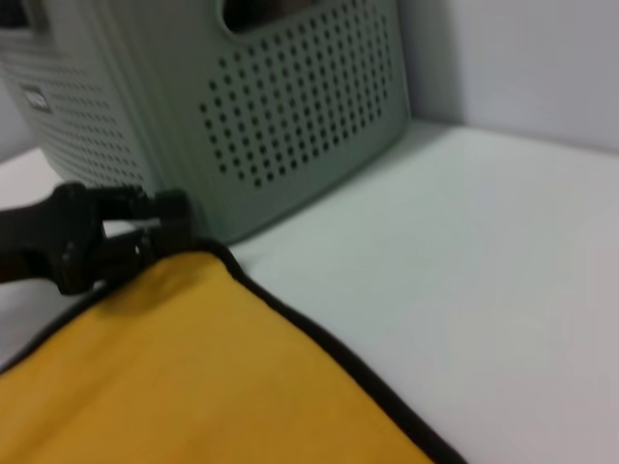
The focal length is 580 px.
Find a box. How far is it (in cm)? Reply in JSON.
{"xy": [291, 107], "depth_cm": 40.7}
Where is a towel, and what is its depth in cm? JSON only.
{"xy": [175, 378], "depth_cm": 28.8}
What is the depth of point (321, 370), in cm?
27.4
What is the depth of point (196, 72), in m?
0.35
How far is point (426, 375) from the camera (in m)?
0.27
